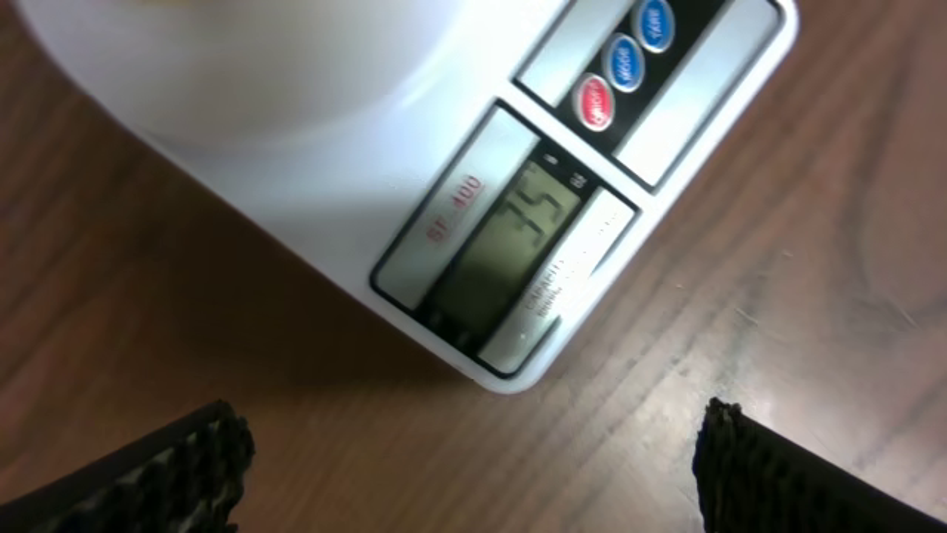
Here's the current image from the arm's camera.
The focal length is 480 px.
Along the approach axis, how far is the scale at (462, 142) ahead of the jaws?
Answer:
approx. 0.072 m
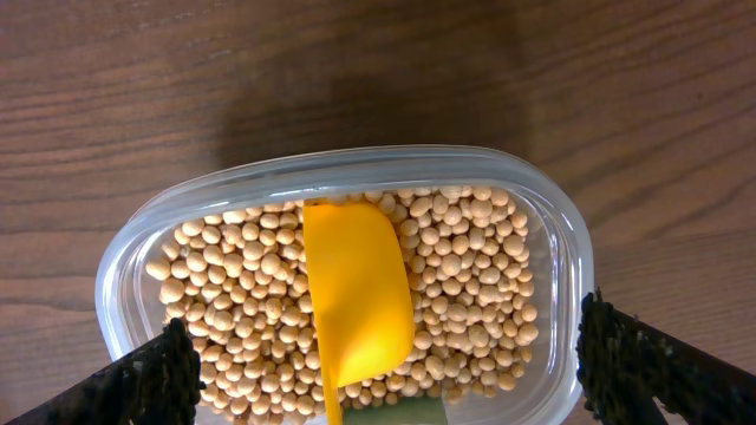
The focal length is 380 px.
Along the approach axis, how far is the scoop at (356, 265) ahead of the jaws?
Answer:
approx. 0.039 m
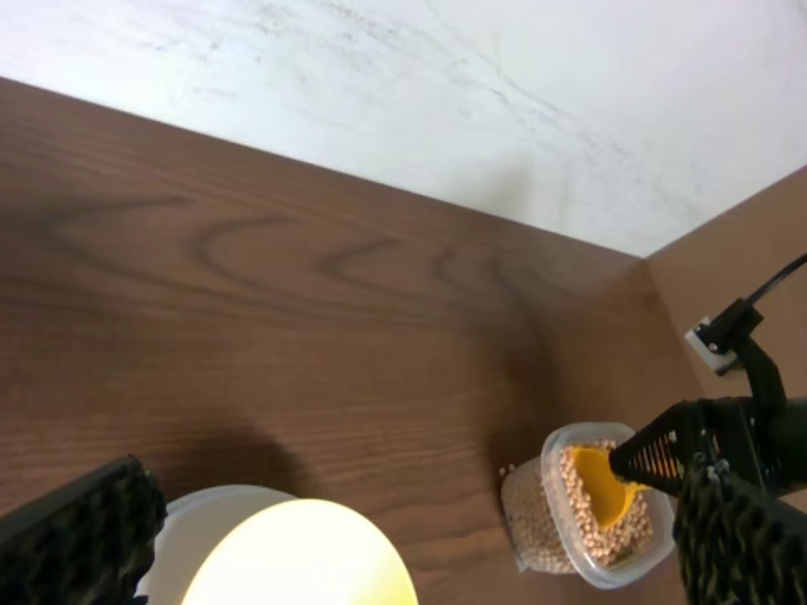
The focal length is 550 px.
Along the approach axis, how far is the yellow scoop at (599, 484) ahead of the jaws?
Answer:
approx. 0.267 m
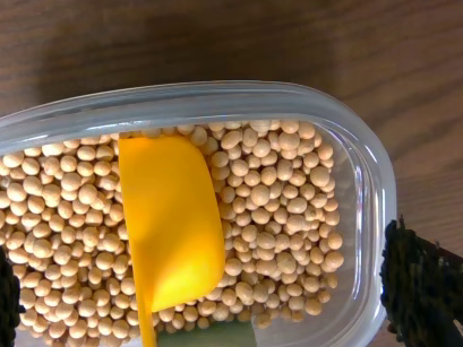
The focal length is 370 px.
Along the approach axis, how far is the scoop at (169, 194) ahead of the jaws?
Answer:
approx. 0.039 m
